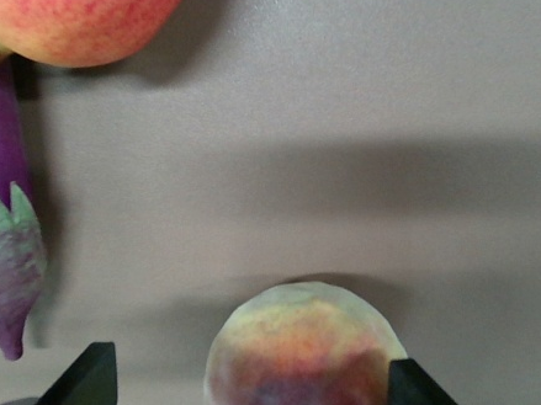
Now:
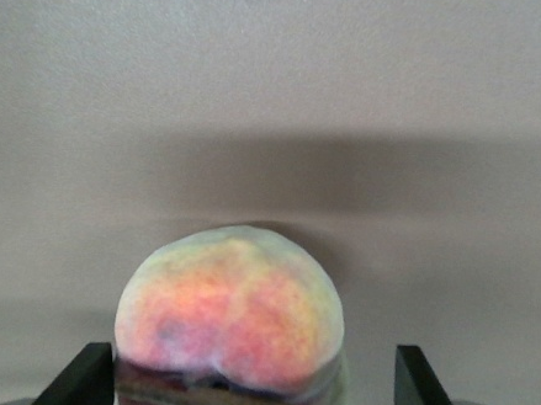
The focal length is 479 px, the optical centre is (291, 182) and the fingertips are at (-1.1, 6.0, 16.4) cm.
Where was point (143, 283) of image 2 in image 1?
[240, 342]
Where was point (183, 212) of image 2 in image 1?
[259, 269]
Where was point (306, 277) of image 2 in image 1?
[386, 339]
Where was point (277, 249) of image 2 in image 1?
[358, 310]
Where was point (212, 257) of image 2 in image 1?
[304, 320]
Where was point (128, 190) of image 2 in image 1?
[209, 253]
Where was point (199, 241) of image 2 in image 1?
[286, 302]
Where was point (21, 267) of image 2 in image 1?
[123, 326]
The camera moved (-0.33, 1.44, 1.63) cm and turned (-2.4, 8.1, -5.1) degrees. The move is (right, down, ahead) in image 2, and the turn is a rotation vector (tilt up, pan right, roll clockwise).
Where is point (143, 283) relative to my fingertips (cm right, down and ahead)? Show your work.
In image 1: (240, 342)
Lens distortion: small
Without the rotation = (240, 342) rotated by (2.4, -8.1, 5.1) degrees = (158, 316)
Disparity in y = 316 − 283 = 33 px
Pixels from centre = 316 − 182 = 134 px
Depth = (focal length × move down − pixels from centre × move ahead) / disparity = (479 × 1.44 − 134 × 1.63) / 33 = (689.76 − 218.42) / 33 = 471.34 / 33 = 14.3 cm
Right of the camera = (x − centre x) × depth / focal length = (143 − 291) × 14.3 / 479 = -4.4 cm
Down from the camera = (y − centre y) × depth / focal length = (283 − 182) × 14.3 / 479 = 3.0 cm
Offset = (right, down, depth) − fingertips = (-4.4, 3.0, 14.3) − (-1.1, 6.0, 16.4) = (-3.3, -3.0, -2.1) cm
Between the fingers? no
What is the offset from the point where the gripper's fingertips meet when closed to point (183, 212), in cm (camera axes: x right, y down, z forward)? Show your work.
In image 1: (259, 269)
Lens distortion: small
Without the rotation = (259, 269) rotated by (2.4, -8.1, 5.1) degrees = (183, 244)
Disparity in y = 244 − 212 = 32 px
Pixels from centre = 244 − 182 = 62 px
Depth = (focal length × move down − pixels from centre × move ahead) / disparity = (479 × 1.44 − 62 × 1.63) / 32 = (689.76 − 101.06) / 32 = 588.7 / 32 = 18.4 cm
Right of the camera = (x − centre x) × depth / focal length = (183 − 291) × 18.4 / 479 = -4.1 cm
Down from the camera = (y − centre y) × depth / focal length = (212 − 182) × 18.4 / 479 = 1.2 cm
Offset = (right, down, depth) − fingertips = (-4.1, 1.2, 18.4) − (-1.1, 6.0, 16.4) = (-3.0, -4.8, 2.0) cm
Between the fingers? no
